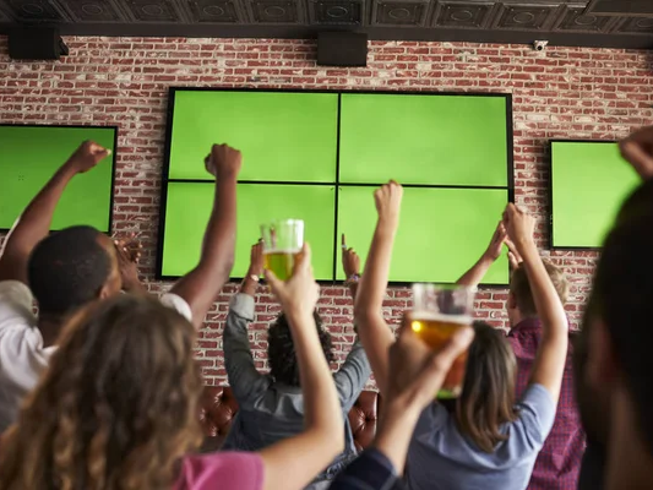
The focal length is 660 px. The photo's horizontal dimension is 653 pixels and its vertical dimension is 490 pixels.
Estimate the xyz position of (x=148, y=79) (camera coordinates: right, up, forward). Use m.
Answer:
(-1.38, 1.29, 5.14)

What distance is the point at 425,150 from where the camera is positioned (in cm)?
493

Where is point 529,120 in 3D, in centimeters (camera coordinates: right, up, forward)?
(156, 95, 503)

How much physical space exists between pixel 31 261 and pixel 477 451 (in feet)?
3.56

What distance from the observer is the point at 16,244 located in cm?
157

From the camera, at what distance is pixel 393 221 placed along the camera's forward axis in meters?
1.30

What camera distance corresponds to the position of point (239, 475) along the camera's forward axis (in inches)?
38.9

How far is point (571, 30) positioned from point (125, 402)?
4975 millimetres

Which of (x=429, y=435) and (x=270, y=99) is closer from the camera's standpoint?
(x=429, y=435)

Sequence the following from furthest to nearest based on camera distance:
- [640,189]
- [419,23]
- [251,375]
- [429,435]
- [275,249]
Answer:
[419,23] > [251,375] > [429,435] > [275,249] > [640,189]

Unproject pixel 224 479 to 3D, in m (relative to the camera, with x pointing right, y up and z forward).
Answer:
(-0.15, -0.35, 0.98)

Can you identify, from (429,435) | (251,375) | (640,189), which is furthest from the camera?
(251,375)

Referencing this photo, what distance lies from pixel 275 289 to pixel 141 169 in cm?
425

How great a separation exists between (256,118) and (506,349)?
373cm

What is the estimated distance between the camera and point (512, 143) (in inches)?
194

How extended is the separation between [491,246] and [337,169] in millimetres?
2512

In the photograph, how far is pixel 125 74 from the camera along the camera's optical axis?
5.16m

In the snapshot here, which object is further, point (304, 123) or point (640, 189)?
point (304, 123)

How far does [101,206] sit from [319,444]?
432cm

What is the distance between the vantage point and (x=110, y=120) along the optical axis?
16.8 ft

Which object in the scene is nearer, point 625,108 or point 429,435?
point 429,435

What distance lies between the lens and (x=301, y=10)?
4830 mm

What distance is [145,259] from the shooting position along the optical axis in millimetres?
4969
